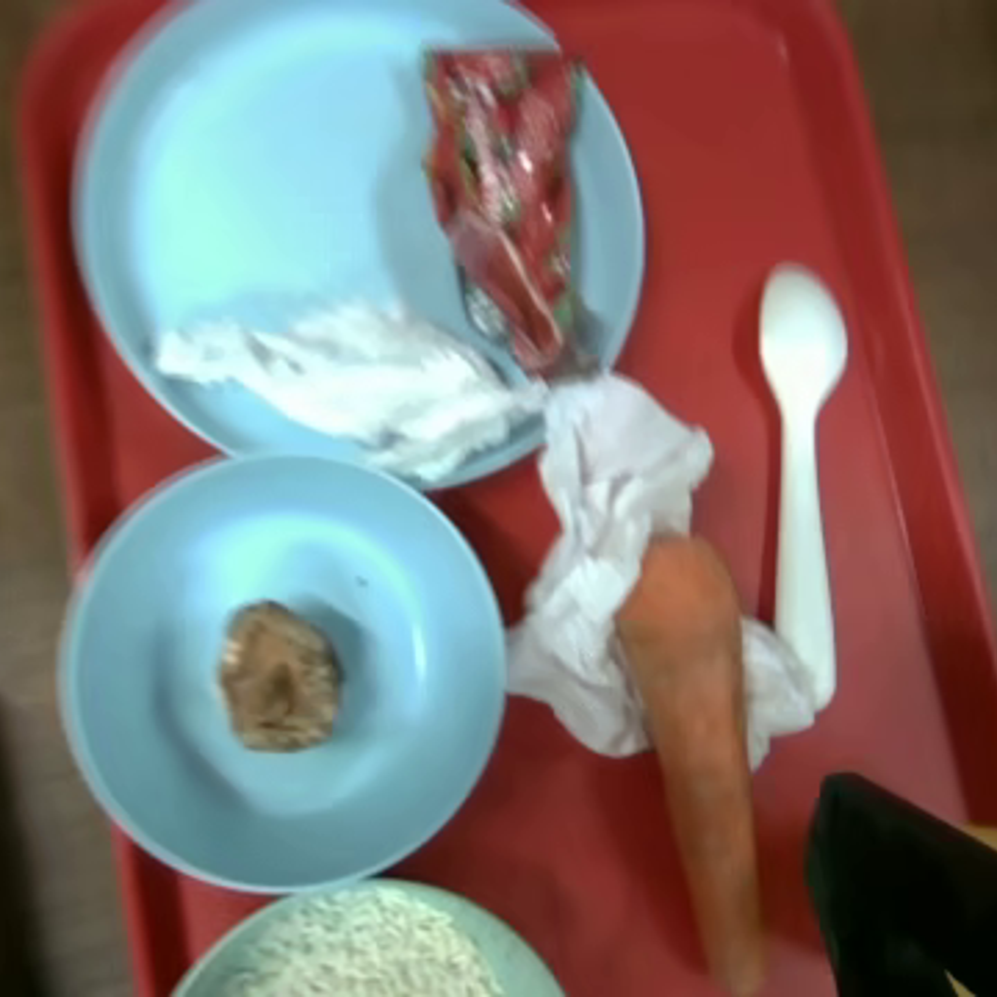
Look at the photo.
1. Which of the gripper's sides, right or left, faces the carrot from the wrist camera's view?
right
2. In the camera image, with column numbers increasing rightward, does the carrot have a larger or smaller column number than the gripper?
larger
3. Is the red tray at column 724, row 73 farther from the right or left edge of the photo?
left
